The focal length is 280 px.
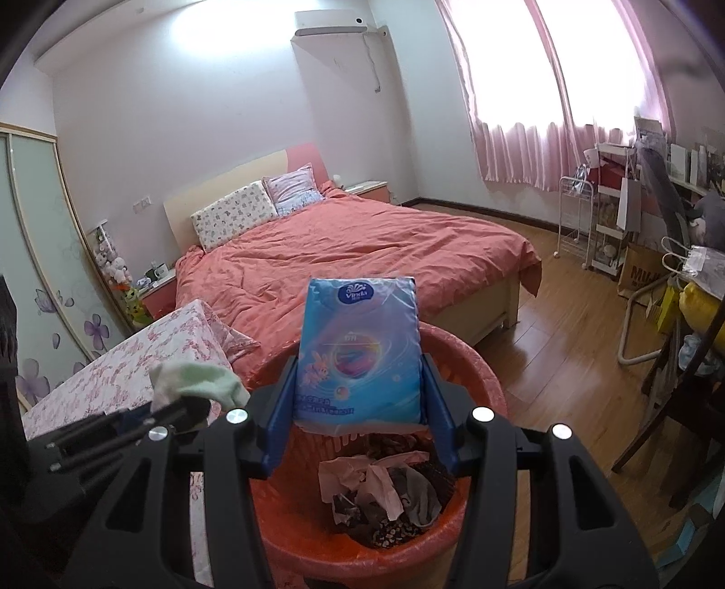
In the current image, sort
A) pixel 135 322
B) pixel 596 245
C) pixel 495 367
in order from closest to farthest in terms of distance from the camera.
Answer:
pixel 495 367, pixel 596 245, pixel 135 322

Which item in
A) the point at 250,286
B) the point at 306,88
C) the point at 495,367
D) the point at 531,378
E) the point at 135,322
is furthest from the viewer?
the point at 306,88

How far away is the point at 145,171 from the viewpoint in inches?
66.23

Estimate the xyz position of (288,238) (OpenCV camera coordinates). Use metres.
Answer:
(-0.440, -0.351, 1.645)

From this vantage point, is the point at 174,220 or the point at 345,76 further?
the point at 345,76

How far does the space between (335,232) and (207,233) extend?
1.166 meters

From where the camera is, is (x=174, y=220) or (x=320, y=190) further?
(x=320, y=190)

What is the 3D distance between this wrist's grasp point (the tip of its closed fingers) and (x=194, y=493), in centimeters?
19.9

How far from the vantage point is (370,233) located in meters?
1.328

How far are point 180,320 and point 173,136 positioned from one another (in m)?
2.283

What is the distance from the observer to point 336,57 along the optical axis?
207.4 centimetres

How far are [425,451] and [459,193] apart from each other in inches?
108.28

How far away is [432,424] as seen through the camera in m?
0.087

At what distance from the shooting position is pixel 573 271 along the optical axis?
1392 mm

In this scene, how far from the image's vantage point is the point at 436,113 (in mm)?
2283

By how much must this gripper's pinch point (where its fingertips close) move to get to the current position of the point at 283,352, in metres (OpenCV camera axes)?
(-0.093, 0.030, 0.190)

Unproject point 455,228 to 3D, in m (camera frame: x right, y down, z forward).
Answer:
(0.396, -0.286, 1.102)

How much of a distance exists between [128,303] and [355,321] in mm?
2603

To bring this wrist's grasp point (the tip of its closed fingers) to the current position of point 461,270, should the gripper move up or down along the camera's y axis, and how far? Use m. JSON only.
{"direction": "up", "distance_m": 0.119}

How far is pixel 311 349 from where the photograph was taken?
11.4 centimetres

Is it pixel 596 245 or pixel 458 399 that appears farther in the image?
pixel 596 245

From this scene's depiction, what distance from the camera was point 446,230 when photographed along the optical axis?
1.082m

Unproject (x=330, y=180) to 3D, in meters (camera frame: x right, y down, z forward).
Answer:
(-0.286, -1.080, 2.427)

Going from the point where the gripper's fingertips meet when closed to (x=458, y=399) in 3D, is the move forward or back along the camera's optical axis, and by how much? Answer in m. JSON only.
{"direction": "back", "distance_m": 0.045}

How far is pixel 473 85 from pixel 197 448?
2.690m

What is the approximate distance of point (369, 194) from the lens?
241.5 cm

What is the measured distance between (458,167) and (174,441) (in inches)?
114.91
